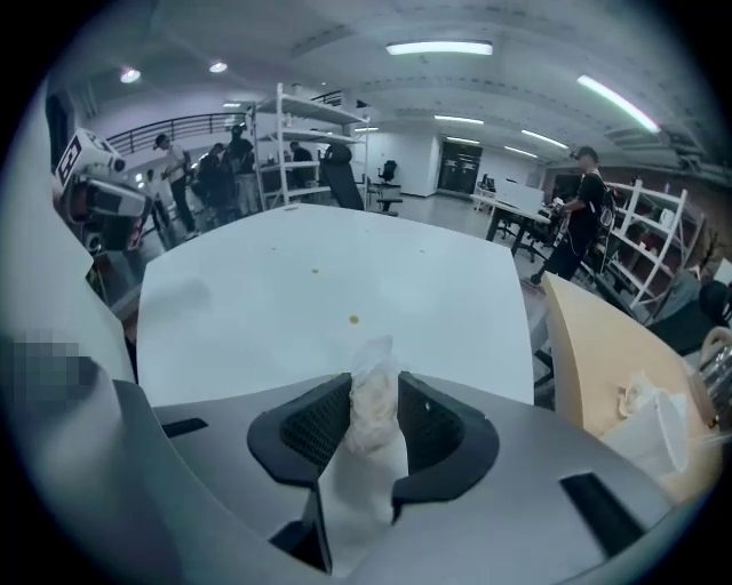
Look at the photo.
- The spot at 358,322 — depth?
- 0.169 m
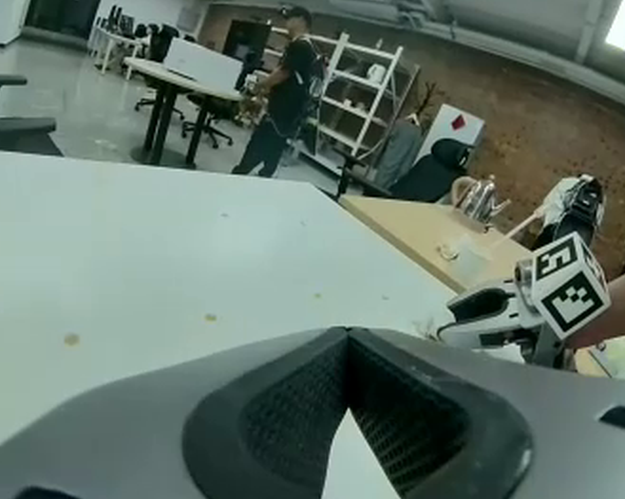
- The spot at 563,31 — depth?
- 1.861 m
